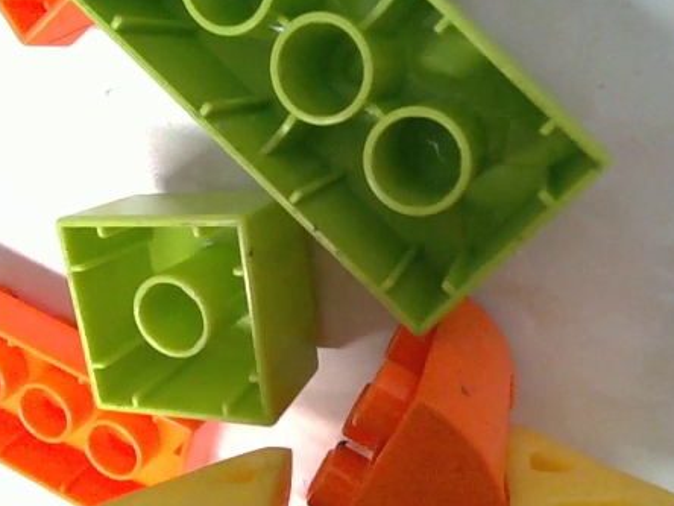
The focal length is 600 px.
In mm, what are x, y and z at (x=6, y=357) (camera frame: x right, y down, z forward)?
(-65, 21, 122)

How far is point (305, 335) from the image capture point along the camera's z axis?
0.100 metres

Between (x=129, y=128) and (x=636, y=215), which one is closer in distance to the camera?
(x=636, y=215)

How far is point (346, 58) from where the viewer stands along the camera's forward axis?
82mm

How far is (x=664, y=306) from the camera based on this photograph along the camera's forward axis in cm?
8.6

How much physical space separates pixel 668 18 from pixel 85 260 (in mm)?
90

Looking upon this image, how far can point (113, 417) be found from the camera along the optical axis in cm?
11.5

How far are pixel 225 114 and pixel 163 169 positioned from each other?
0.034 metres

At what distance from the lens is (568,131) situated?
0.204 feet

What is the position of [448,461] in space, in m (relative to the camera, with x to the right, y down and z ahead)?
(0.013, 0.023, 0.067)

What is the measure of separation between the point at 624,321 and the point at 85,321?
8.3 centimetres

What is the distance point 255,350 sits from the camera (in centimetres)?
8.5

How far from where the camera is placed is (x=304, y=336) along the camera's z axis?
9.9 cm

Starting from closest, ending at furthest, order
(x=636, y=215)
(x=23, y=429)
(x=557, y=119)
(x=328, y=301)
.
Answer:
(x=557, y=119), (x=636, y=215), (x=328, y=301), (x=23, y=429)

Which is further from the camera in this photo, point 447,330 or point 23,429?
point 23,429

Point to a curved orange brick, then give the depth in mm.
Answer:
[422,497], 68 mm

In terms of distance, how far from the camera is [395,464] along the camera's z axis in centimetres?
6.8

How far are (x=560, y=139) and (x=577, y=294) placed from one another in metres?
0.031
